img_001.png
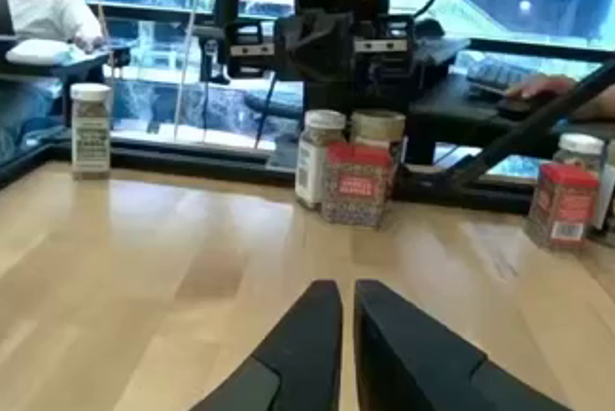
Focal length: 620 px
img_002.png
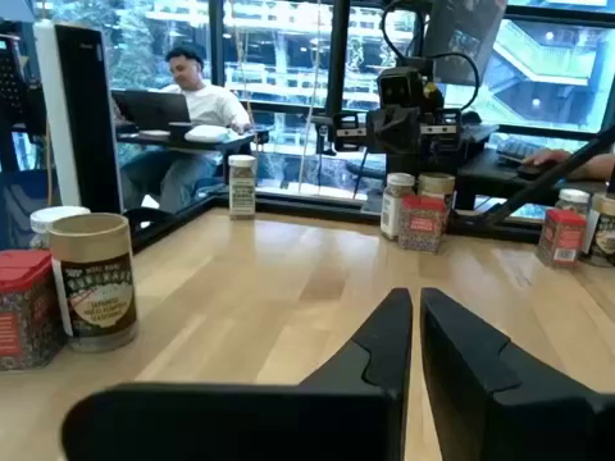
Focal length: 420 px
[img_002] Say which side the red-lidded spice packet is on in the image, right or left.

Right

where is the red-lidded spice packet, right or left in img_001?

Right

